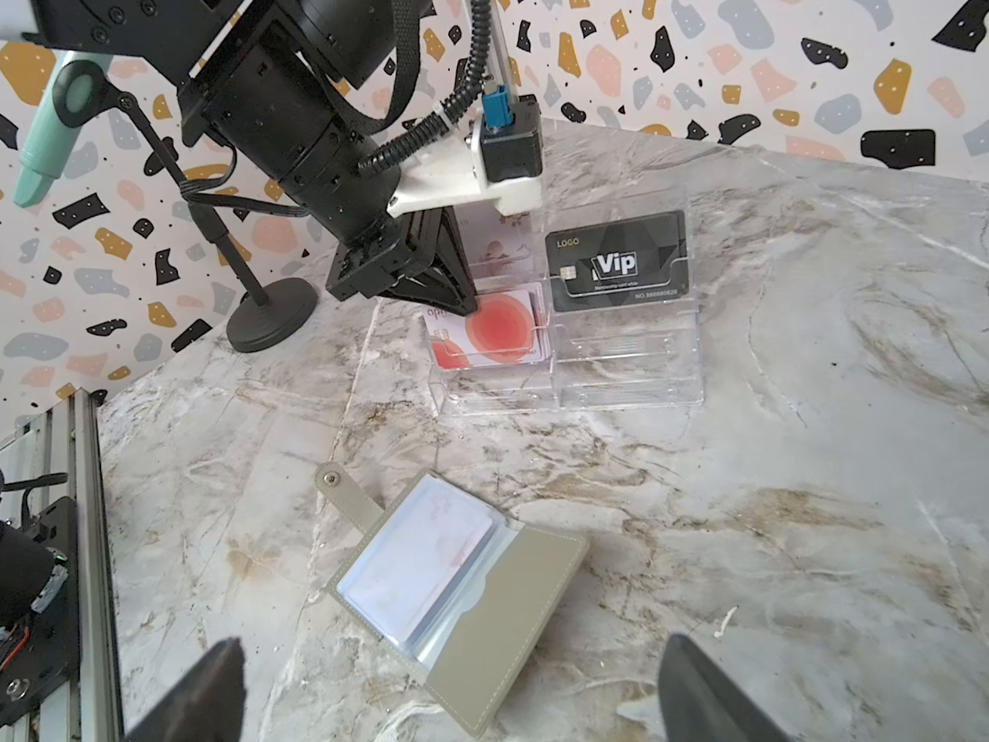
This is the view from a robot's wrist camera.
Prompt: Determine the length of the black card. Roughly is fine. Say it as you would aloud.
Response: Nine centimetres.

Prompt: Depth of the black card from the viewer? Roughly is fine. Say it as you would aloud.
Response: Thirty-seven centimetres.

